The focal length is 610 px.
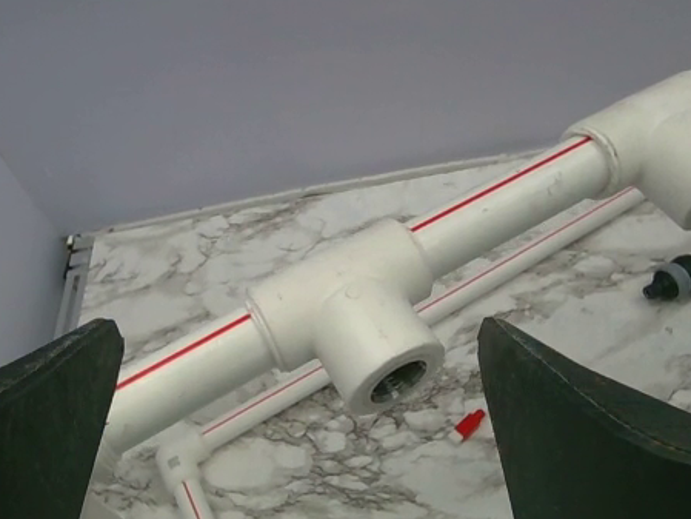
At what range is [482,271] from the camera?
680mm

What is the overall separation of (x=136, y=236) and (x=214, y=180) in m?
0.13

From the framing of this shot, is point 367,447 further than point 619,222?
No

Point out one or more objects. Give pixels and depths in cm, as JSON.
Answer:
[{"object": "bare T-socket", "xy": [360, 331], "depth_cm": 19.2}]

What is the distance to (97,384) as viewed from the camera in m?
0.13

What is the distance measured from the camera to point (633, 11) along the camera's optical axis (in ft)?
2.24

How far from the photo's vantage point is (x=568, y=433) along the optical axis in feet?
0.32

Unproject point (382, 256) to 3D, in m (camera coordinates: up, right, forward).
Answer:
(0.001, 0.013, 0.211)

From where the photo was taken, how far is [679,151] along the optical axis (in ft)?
0.75

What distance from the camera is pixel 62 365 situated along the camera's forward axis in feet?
0.38

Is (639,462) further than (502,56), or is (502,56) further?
(502,56)

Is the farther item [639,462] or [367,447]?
[367,447]

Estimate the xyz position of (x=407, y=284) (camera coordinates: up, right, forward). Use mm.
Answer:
(-8, 21, 209)

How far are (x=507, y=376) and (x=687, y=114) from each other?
17.0cm

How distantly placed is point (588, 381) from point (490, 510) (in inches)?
18.81

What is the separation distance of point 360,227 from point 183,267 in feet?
0.75

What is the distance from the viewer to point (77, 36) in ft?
2.04

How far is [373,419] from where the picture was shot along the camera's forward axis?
0.59 metres
